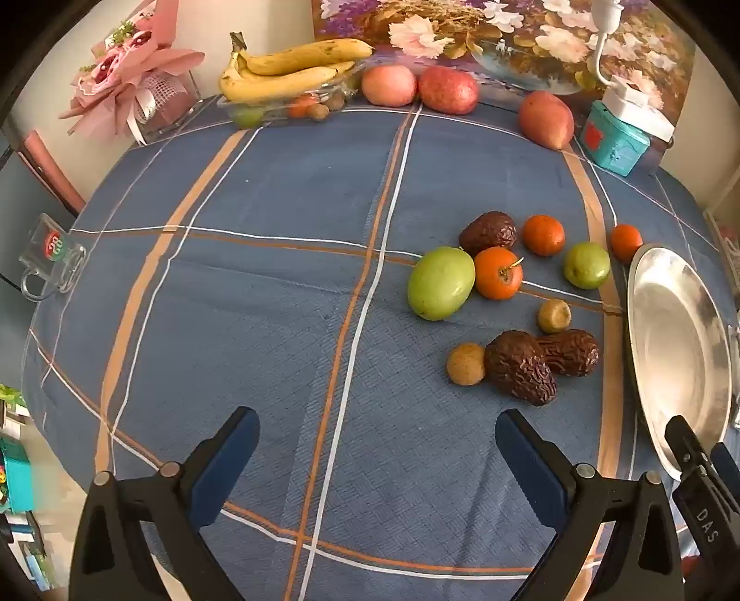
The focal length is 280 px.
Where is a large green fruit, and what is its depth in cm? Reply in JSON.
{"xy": [443, 278], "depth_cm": 16.3}
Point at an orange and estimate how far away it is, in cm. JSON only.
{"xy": [499, 274], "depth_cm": 16.9}
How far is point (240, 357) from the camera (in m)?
0.185
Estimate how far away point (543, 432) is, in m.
0.156
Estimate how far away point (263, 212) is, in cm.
23.1
